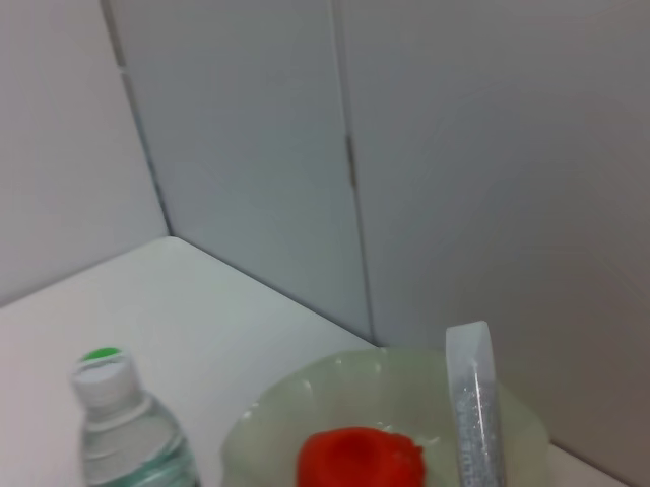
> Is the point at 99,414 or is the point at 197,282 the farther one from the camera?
the point at 197,282
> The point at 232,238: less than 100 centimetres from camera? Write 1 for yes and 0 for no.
1
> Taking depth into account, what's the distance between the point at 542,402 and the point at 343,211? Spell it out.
twenty-two centimetres
